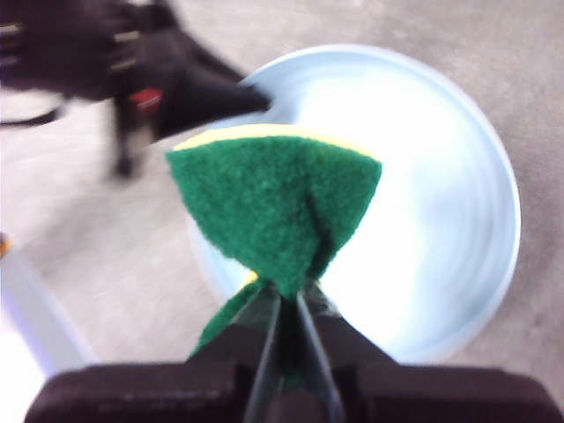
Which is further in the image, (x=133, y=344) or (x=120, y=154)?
(x=133, y=344)

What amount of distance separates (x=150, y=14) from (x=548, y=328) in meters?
0.33

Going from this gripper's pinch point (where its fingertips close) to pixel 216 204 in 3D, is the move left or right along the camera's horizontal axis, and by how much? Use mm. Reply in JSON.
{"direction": "left", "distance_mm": 24}

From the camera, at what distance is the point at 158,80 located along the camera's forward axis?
24.8 cm

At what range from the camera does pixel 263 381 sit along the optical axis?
85 mm

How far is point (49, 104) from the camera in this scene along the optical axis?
50.7 cm

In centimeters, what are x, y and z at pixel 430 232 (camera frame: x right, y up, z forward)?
(10.2, -1.6, 28.7)

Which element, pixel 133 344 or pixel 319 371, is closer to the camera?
pixel 319 371

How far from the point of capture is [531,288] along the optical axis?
0.26m

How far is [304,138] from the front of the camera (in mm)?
126

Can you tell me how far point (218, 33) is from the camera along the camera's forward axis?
1.495ft

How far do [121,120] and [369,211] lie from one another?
187 mm

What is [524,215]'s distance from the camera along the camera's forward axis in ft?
0.92

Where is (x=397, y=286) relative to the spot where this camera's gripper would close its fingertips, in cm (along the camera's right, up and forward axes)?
(7.6, -2.8, 14.6)

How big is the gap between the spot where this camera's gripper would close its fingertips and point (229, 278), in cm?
20.2

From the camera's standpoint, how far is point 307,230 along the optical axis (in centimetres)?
12.5

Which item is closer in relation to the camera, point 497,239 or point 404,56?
point 497,239

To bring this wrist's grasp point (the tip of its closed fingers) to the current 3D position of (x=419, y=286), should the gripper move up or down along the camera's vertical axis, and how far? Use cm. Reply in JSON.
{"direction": "down", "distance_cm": 2.7}

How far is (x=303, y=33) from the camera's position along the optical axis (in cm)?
41.5

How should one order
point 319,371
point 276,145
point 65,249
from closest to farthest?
point 319,371 < point 276,145 < point 65,249

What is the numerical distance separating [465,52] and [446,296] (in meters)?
0.22

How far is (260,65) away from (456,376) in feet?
1.33

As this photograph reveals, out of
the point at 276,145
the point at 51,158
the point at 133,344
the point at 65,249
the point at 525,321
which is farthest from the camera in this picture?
the point at 51,158

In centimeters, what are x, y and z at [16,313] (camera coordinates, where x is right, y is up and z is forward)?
(-27.1, -10.2, 39.6)

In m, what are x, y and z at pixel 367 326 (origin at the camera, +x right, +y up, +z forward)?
(0.055, -0.081, 0.276)

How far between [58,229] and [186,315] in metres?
0.19

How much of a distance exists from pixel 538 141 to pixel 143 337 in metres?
0.35
